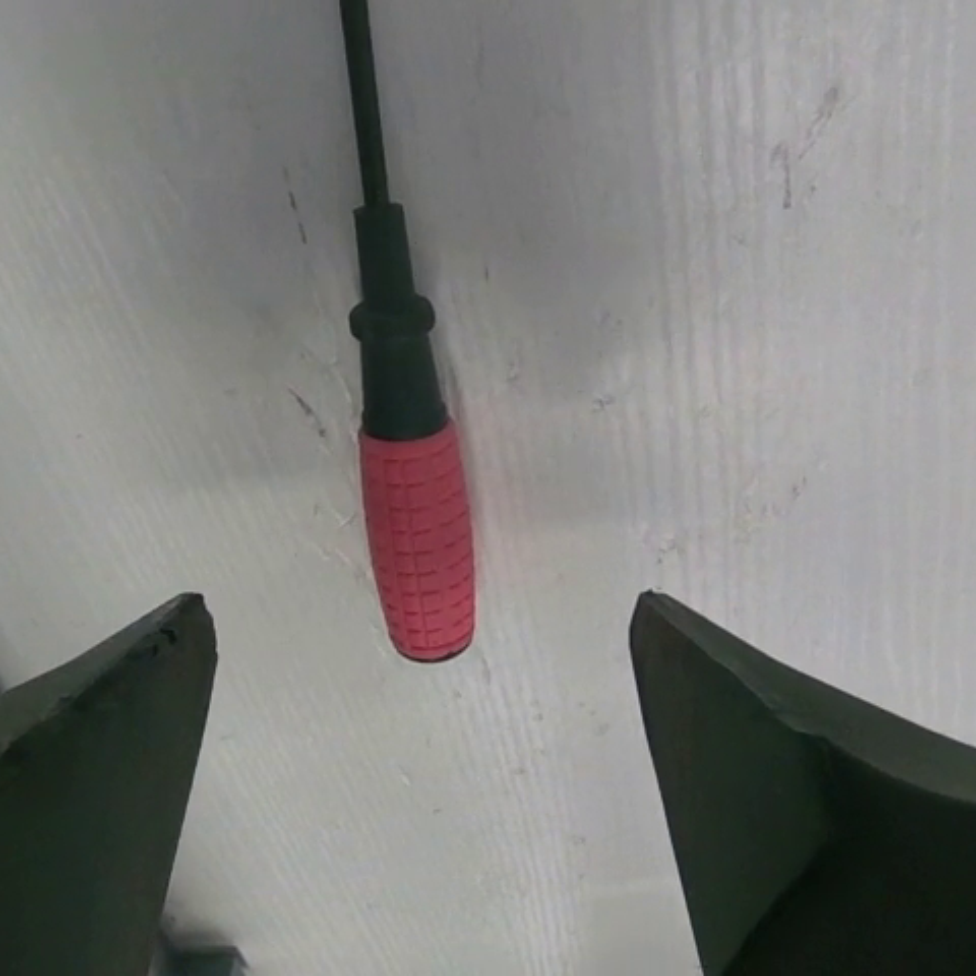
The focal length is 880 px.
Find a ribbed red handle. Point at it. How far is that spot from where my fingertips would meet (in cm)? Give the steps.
Where the fingertips would meet: at (424, 601), depth ~ 14.9 cm
Ribbed red handle: at (409, 468), depth ~ 16.9 cm
Forward = object depth - fingertip depth = 16.9 - 14.9 = 2.0 cm
Right of the fingertips ~ -0.3 cm
Down from the fingertips ~ -2.3 cm
Distance = sqrt(forward**2 + right**2 + down**2) = sqrt(2.0**2 + (-0.3)**2 + (-2.3)**2) = 3.1 cm
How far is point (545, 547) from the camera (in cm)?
20.0
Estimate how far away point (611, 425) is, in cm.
18.2
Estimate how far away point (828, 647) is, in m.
0.214
